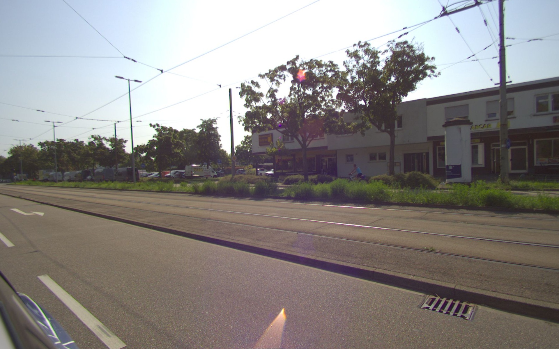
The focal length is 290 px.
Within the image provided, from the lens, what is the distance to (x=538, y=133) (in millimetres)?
22247

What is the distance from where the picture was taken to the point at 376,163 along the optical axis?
30.6 meters

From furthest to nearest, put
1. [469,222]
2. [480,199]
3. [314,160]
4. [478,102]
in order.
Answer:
[314,160] > [478,102] > [480,199] > [469,222]

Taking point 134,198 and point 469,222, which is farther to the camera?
point 134,198

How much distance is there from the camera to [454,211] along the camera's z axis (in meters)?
8.82

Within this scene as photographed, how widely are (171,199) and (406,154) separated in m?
22.8

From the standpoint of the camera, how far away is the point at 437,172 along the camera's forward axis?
26.9m

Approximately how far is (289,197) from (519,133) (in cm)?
2124

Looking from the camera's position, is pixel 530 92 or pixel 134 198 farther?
pixel 530 92

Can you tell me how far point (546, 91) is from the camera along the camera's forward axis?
2047cm

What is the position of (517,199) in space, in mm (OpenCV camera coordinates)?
(7096, 753, 8505)

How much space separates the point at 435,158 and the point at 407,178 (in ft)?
31.4

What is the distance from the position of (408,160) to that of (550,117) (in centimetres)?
1077

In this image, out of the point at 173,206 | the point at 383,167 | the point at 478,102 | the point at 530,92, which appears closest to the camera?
the point at 173,206

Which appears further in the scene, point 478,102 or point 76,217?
point 478,102

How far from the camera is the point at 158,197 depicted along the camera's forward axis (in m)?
18.9

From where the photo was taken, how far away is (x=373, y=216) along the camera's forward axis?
8424 mm

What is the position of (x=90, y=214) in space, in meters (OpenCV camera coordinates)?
(-7.63, 1.66, 11.98)

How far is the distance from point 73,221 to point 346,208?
9689 millimetres

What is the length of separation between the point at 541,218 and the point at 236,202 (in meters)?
10.8

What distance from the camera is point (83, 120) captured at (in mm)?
21006

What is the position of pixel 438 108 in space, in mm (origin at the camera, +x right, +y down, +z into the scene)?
(14008, -5414, 24943)

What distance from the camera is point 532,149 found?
22.6 meters
